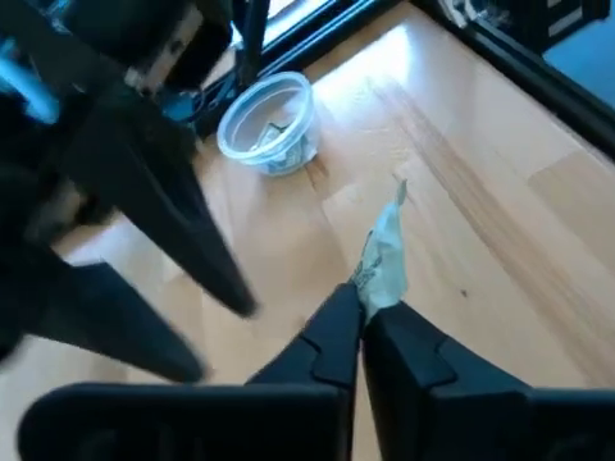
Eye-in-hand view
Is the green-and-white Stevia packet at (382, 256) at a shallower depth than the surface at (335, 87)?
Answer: Yes
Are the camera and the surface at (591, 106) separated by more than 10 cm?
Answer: Yes
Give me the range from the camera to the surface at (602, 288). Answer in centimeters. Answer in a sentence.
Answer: Measured from the camera, the surface at (602, 288) is 23.4 cm away.
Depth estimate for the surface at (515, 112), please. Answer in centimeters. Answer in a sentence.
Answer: The camera is separated from the surface at (515, 112) by 32.8 cm.
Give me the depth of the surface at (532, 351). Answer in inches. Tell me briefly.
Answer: The surface at (532, 351) sits 9.2 in from the camera.
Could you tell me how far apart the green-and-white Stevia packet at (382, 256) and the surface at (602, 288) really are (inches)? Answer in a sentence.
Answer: The straight-line distance between the green-and-white Stevia packet at (382, 256) and the surface at (602, 288) is 8.1 in.
